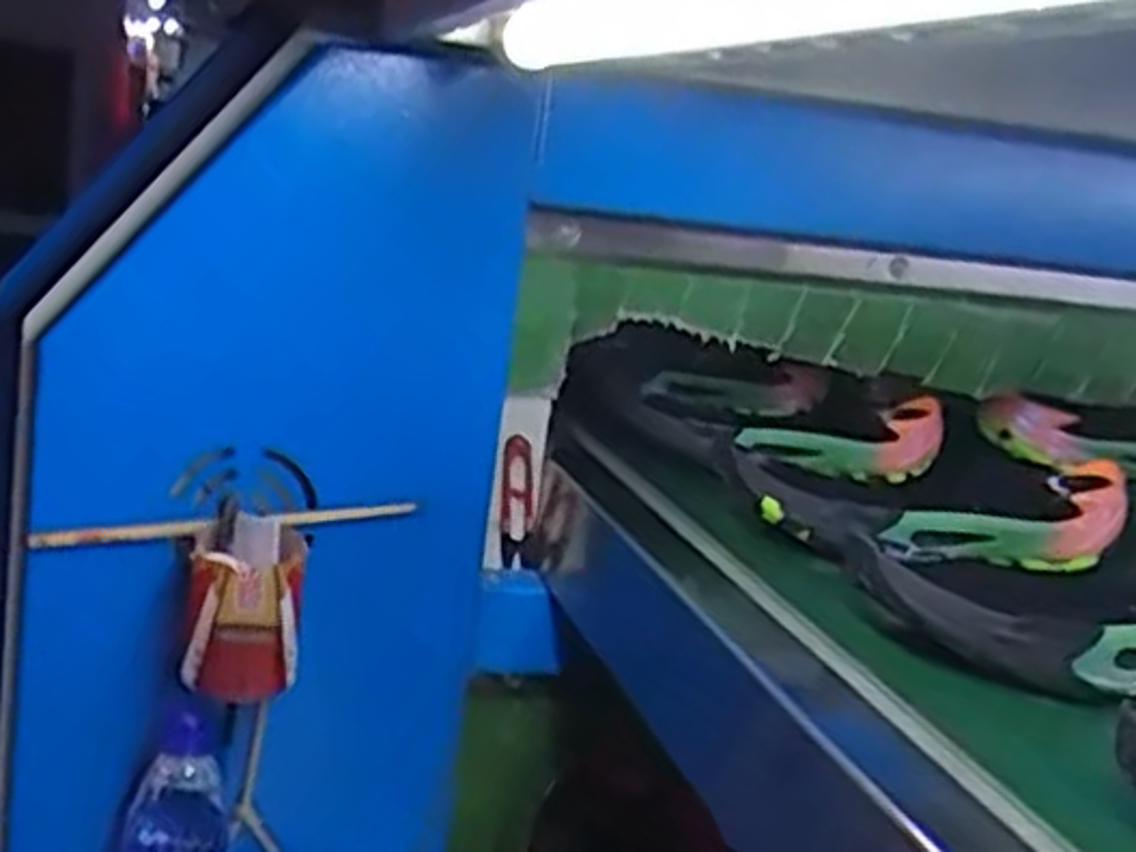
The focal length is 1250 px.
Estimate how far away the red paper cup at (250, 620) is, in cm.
73.4
